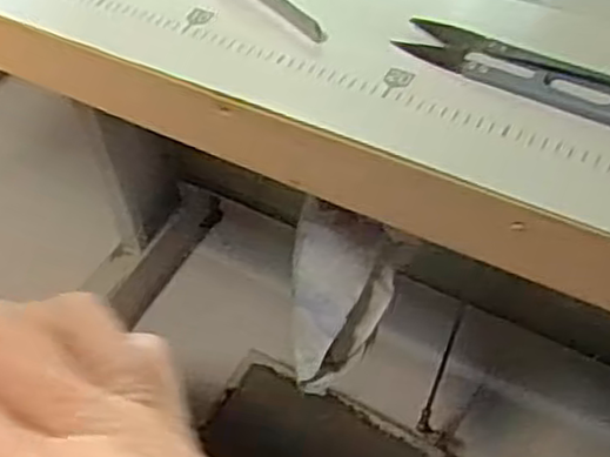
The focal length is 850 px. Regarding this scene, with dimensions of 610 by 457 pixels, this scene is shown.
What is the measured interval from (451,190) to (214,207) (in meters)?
0.922

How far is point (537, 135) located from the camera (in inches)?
12.62

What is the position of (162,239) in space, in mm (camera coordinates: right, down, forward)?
(-193, 14, 1145)

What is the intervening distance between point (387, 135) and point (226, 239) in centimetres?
90.1

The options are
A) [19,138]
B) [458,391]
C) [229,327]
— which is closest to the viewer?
[458,391]

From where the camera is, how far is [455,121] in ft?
1.086

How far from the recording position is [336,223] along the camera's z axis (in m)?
0.525

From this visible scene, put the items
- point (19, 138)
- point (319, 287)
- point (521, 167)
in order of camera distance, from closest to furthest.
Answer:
point (521, 167) → point (319, 287) → point (19, 138)

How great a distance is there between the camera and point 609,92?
32.3cm

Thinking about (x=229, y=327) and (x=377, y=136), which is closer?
(x=377, y=136)

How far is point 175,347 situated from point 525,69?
37.29 inches

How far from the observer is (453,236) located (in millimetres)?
322

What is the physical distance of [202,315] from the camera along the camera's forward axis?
3.985 feet

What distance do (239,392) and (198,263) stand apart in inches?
10.58

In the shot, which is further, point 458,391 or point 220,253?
point 220,253

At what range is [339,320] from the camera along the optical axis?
0.525 meters

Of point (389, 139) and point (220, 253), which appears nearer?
point (389, 139)

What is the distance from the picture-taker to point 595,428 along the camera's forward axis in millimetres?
991

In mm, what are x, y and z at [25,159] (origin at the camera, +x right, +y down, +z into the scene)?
(-478, -118, 1433)

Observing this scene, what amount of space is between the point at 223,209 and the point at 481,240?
93.0 centimetres

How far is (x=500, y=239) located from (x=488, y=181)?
0.84 inches

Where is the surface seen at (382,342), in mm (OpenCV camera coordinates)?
(99, 146, 1097)

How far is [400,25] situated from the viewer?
14.35 inches
